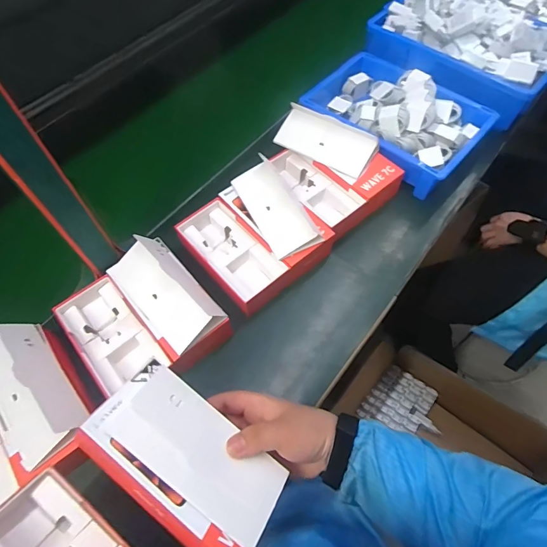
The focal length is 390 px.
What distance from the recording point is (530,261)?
813mm

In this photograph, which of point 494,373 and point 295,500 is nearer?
point 295,500

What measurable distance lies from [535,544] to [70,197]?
1.942 ft

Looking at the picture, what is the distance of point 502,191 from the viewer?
1.831 meters

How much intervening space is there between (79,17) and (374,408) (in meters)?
1.542

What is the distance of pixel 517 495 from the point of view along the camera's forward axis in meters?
0.345

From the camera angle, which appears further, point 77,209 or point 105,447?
point 77,209

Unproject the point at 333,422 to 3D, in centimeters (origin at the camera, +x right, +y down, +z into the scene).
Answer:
(6.4, 15.8, 41.2)

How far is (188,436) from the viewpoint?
1.190 feet

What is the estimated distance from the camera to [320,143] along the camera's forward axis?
676 mm

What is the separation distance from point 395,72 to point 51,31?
3.608ft

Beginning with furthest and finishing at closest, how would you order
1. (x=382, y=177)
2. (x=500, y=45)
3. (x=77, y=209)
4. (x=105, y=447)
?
(x=500, y=45), (x=382, y=177), (x=77, y=209), (x=105, y=447)

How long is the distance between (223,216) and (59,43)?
108.5cm

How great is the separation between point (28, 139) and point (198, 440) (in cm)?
35.3

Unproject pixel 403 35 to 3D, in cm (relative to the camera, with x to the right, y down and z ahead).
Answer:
(27.3, -50.0, 81.4)

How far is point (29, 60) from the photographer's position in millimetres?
1191

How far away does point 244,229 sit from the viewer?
0.618 metres

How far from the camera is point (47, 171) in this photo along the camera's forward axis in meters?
0.456

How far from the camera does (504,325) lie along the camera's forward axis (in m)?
0.852

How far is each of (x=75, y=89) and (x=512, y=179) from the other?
1807mm

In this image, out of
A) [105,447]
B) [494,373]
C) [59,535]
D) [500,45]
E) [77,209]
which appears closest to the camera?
[105,447]

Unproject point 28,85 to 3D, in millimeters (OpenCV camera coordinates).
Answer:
(-757, -579, 1196)

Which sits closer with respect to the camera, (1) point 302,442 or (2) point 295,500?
(1) point 302,442
